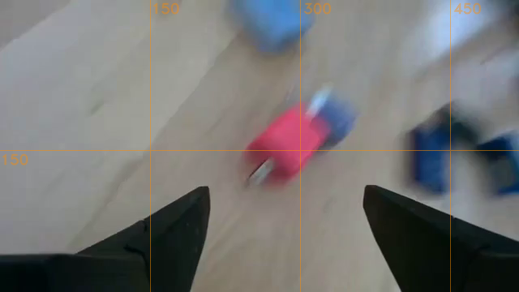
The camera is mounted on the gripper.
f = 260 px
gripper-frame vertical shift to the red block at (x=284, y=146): up by 0.3 in
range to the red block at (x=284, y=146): 5.6 in
